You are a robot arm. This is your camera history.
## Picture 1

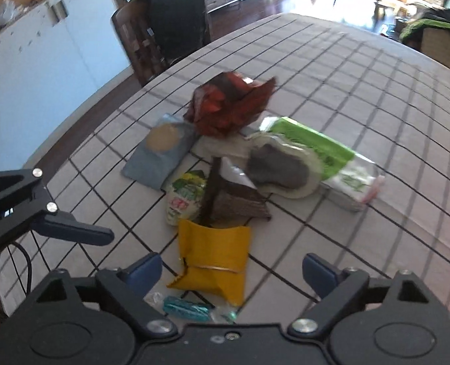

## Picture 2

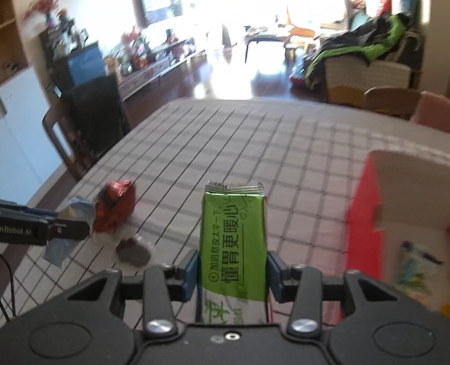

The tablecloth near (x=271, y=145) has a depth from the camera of 0.442 m.
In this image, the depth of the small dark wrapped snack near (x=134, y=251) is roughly 0.298 m.
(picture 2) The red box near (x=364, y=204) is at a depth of 0.225 m.
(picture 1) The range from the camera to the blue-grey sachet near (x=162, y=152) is 0.235 m.
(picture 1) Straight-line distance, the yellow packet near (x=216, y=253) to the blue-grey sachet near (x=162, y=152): 0.121 m.
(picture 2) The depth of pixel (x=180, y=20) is 3.404 m.
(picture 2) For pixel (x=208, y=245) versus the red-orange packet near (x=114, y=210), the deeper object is the red-orange packet near (x=114, y=210).
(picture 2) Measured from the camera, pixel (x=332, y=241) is 0.282 m away.
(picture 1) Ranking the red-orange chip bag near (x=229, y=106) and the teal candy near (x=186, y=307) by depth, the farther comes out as the red-orange chip bag.
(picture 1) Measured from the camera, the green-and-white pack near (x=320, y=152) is 0.201 m away.
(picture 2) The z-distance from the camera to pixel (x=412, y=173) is 0.228 m.
